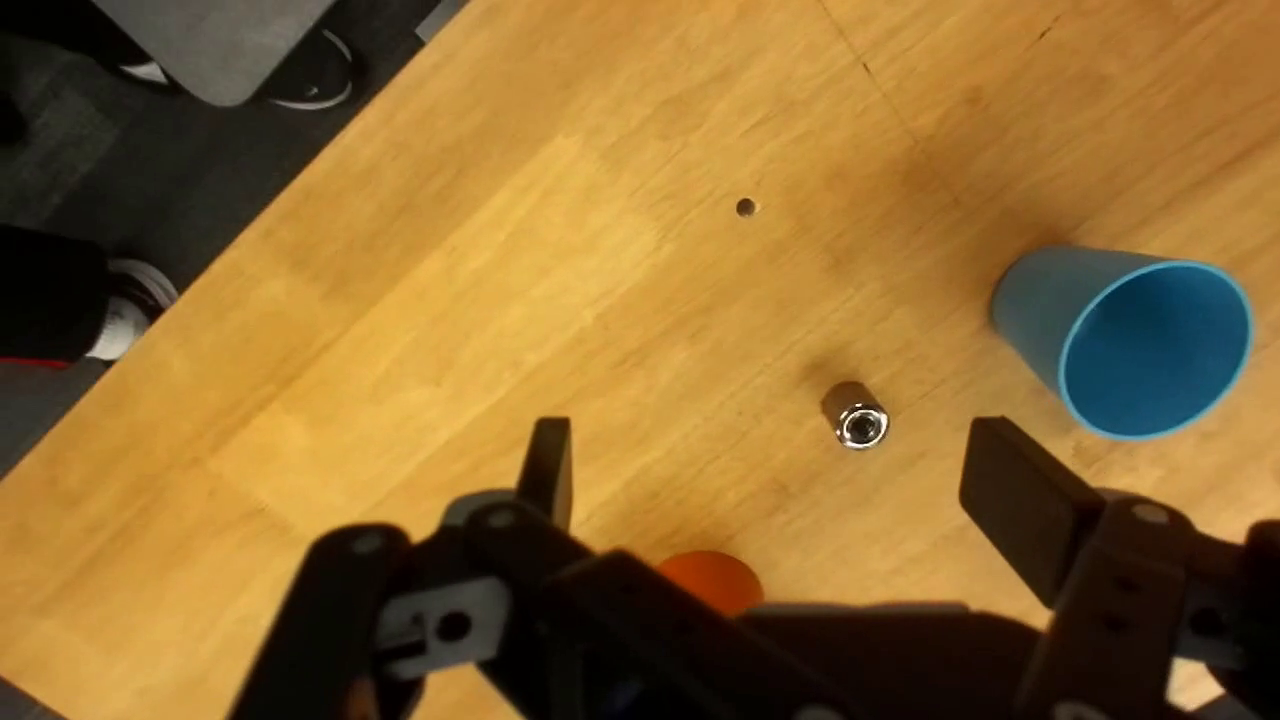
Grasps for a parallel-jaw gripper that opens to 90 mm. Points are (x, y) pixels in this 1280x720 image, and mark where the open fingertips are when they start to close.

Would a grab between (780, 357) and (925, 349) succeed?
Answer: No

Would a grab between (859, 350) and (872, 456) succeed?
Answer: Yes

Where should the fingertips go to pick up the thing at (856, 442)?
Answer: [[811, 431], [890, 383]]

